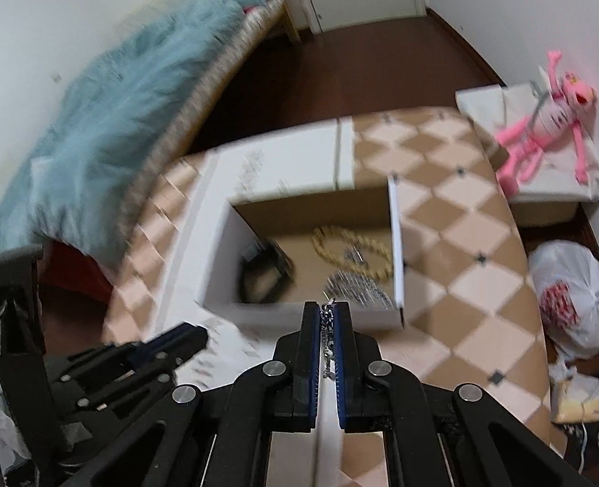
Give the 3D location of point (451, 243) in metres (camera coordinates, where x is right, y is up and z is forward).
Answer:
(0.156, -0.001, 0.273)

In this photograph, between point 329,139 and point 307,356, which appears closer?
point 307,356

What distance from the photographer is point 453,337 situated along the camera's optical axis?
0.747 ft

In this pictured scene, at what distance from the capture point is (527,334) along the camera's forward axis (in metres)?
0.195

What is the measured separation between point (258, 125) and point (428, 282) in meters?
1.305

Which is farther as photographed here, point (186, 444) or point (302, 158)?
point (302, 158)

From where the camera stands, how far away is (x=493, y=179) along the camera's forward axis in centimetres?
29.1

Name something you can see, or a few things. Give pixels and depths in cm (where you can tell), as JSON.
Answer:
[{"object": "pink plush toy", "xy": [546, 122], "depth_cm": 47.9}, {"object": "silver chain", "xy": [328, 340]}, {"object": "white plastic bag", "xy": [575, 297]}, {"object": "gold bracelet", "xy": [352, 252]}]

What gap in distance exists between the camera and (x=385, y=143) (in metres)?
0.379

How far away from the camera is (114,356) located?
0.140 meters

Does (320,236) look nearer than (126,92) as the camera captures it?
Yes

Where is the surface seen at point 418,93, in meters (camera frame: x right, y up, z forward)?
(0.524, 0.680, 1.117)

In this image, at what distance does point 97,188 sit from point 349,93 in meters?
1.186

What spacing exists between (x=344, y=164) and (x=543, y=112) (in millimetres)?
590

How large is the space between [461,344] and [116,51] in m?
2.464

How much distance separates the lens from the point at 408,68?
4.099 feet

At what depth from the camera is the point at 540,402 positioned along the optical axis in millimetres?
156

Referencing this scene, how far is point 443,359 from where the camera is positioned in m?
0.221
